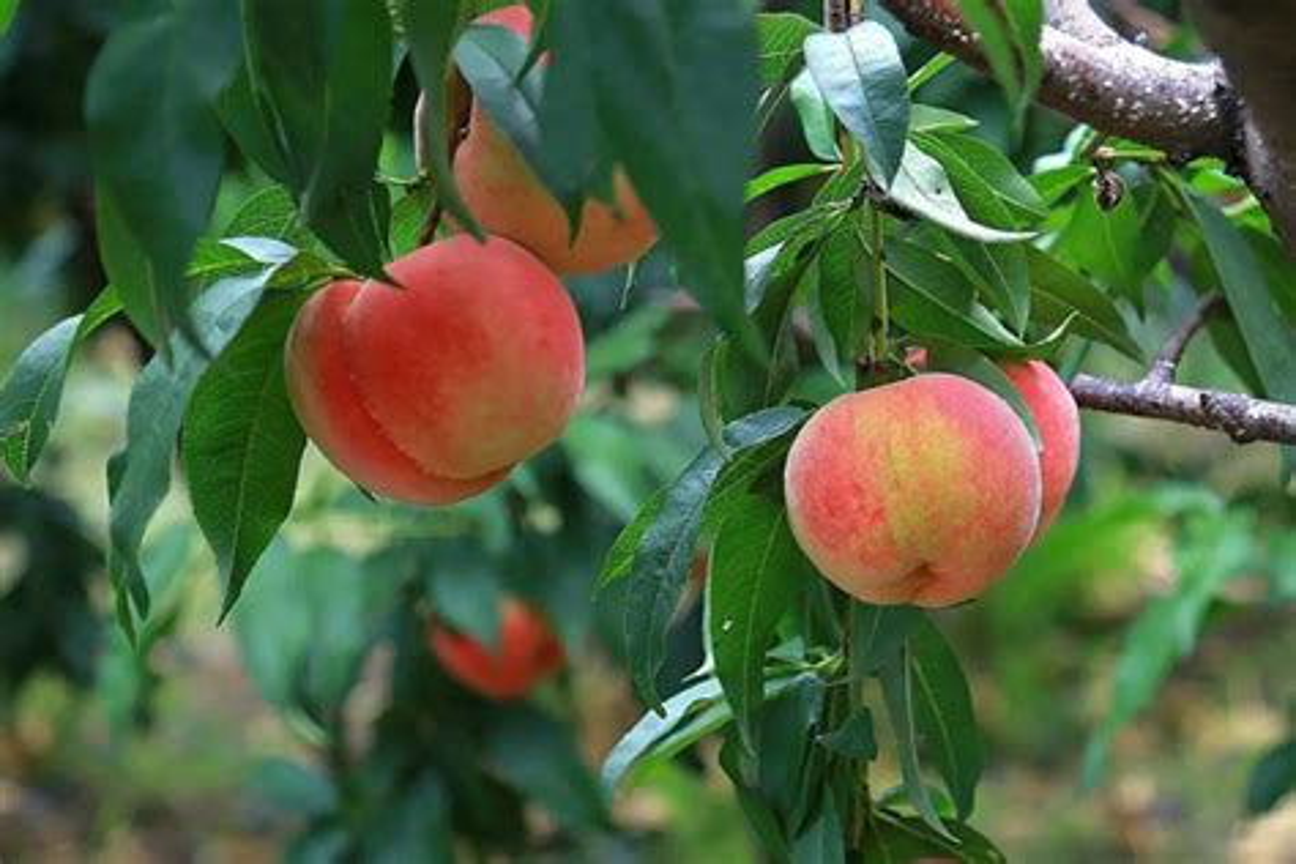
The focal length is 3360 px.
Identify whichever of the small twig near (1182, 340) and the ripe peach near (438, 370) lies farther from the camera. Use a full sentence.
Between the small twig near (1182, 340) and the ripe peach near (438, 370), the greater distance from the camera belongs to the small twig.
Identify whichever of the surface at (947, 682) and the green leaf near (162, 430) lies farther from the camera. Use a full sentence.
Between the surface at (947, 682) and the green leaf near (162, 430), the greater distance from the camera belongs to the surface at (947, 682).
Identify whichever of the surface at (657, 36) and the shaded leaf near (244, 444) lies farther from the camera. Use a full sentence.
Between the surface at (657, 36) and the shaded leaf near (244, 444), the greater distance from the camera belongs to the shaded leaf near (244, 444).
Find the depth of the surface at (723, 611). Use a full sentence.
The surface at (723, 611) sits 37.6 inches from the camera.
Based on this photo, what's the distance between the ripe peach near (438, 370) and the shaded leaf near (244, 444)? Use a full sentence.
The real-world distance between the ripe peach near (438, 370) and the shaded leaf near (244, 444) is approximately 3.2 inches.
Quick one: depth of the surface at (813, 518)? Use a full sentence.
As far as I can tell, the surface at (813, 518) is 35.1 inches from the camera.
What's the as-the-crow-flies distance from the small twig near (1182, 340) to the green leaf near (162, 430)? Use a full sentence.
Measured in 3D, the distance from the small twig near (1182, 340) to the green leaf near (162, 430) is 16.2 inches.
